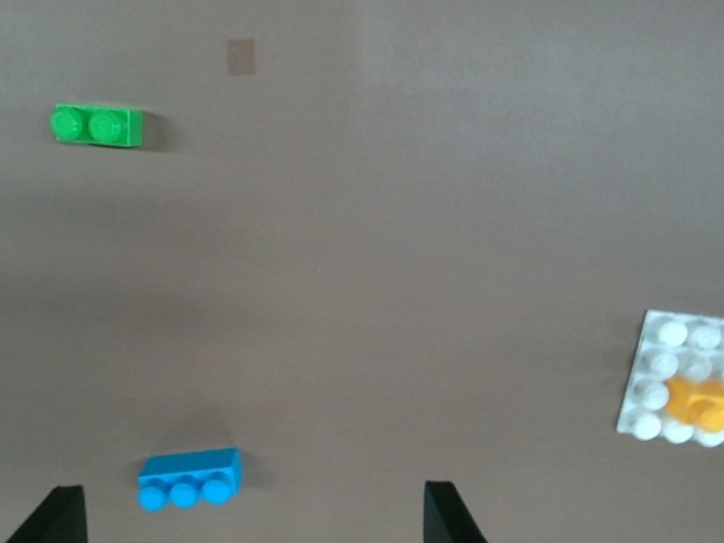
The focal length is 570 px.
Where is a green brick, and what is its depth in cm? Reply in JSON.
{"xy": [84, 123], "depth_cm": 48.0}
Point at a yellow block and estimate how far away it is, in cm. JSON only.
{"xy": [711, 404], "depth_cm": 50.8}
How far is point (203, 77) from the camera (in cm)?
50.6
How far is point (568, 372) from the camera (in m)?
0.561
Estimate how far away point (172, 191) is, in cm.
53.2
